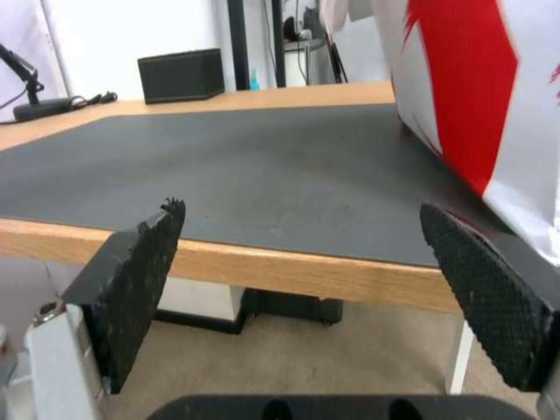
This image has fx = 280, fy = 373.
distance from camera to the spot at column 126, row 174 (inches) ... 14.6
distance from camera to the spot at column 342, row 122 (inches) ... 17.9
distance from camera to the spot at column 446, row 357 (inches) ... 40.3
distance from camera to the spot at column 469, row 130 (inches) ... 7.7
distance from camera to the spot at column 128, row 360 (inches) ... 3.3
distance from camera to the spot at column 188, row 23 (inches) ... 34.1
